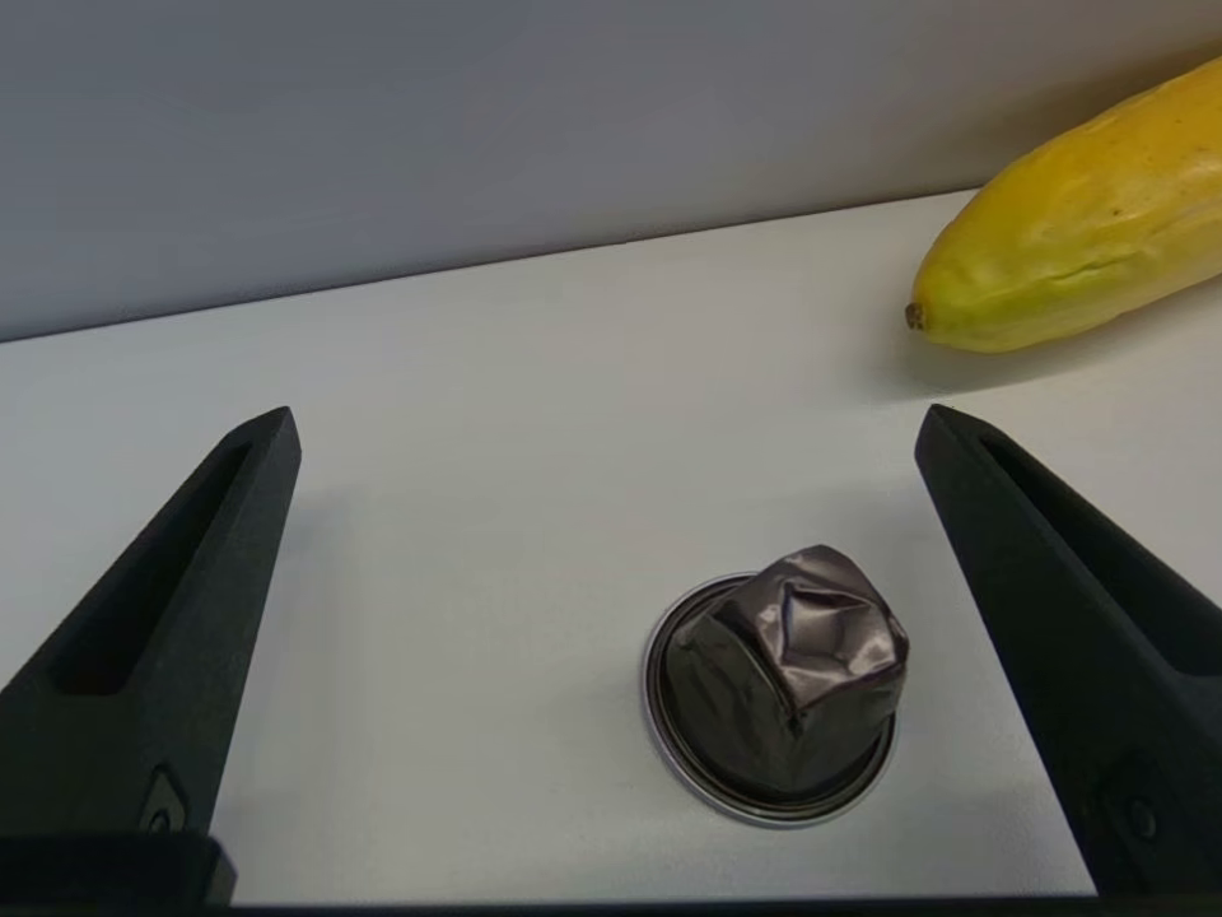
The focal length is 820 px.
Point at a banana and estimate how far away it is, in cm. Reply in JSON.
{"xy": [1142, 203], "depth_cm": 13.0}
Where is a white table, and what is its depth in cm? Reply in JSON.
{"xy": [494, 383], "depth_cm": 16.3}
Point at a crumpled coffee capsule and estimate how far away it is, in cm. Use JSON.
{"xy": [780, 680], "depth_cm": 9.5}
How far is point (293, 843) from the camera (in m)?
0.12
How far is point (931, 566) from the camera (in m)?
0.14
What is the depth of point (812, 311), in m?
0.17
